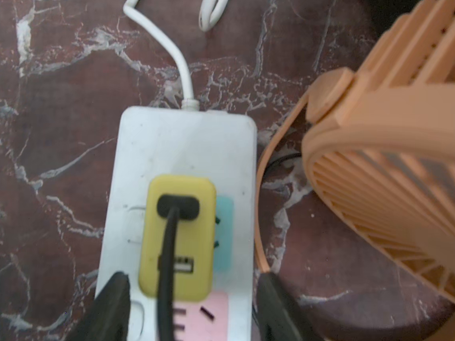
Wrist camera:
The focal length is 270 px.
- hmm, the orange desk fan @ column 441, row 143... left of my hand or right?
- Right.
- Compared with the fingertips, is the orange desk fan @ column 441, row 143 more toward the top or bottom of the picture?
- Top.
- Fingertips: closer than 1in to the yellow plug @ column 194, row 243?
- Yes.
